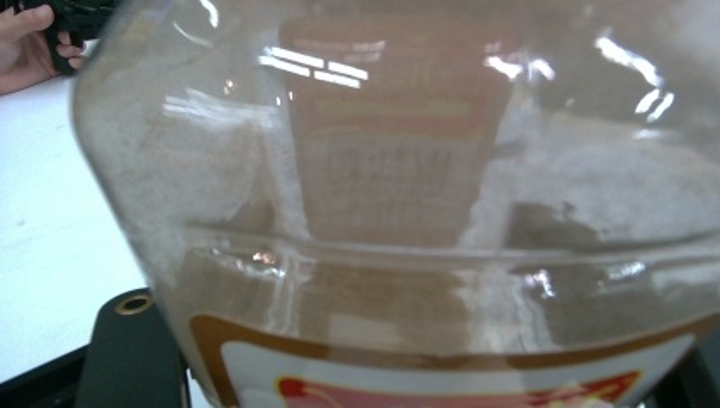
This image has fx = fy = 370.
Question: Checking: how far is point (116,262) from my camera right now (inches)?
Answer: 9.1 inches

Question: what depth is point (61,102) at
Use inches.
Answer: 15.7 inches

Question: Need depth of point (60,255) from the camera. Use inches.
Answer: 9.3 inches

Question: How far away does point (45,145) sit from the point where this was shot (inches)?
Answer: 13.2 inches

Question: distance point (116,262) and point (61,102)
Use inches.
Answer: 11.1 inches

